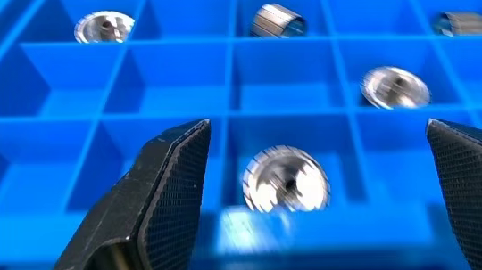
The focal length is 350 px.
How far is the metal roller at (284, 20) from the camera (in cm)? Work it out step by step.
True size ≈ 2.9 cm
Edges: (254, 20), (303, 20)
Size in the image = 303 - 254 = 49 px
Distance from the camera = focal length × true size / size in the image = 350 × 2.9 / 49 = 20.7 cm
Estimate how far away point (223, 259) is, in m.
0.097
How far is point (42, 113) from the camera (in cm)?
18.3
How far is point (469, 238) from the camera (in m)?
0.081
